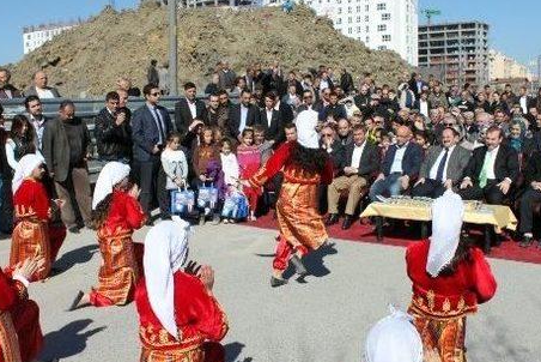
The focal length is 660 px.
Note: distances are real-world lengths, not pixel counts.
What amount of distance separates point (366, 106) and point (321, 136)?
5.31 metres

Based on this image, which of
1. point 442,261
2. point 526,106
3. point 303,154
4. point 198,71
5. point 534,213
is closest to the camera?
point 442,261

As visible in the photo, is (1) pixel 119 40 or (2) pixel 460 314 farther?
(1) pixel 119 40

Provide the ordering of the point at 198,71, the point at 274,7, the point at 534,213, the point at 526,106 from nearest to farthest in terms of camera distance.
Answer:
1. the point at 534,213
2. the point at 526,106
3. the point at 198,71
4. the point at 274,7

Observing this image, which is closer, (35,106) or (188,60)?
(35,106)

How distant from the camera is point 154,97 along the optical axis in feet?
35.3

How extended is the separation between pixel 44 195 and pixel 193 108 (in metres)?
4.87

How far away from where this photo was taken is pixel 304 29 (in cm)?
5903

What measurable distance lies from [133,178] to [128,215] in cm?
442

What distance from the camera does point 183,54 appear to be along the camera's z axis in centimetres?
5000

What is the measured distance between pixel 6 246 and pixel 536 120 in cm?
1016

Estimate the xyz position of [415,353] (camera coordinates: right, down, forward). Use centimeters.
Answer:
(52, 62, 235)

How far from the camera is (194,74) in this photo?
48.4m

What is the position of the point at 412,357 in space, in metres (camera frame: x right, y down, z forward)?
(0.51, 0.63, 2.33)

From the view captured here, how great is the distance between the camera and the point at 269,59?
5123 cm

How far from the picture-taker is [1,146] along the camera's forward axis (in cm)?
954

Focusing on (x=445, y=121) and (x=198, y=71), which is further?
(x=198, y=71)

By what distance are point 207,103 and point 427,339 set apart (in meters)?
9.65

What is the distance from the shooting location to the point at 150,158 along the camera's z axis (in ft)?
35.4

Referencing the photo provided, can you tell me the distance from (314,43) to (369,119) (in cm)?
4579

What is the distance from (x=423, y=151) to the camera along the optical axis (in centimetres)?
1030

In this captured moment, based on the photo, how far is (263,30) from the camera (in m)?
55.8

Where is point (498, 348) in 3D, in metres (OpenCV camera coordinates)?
(1.87, 1.37, 5.29)
